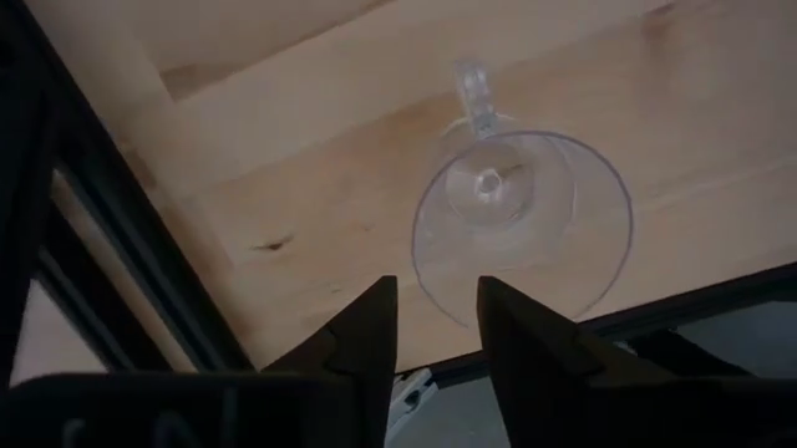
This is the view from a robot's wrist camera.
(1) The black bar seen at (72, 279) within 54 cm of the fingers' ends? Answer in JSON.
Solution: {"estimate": true}
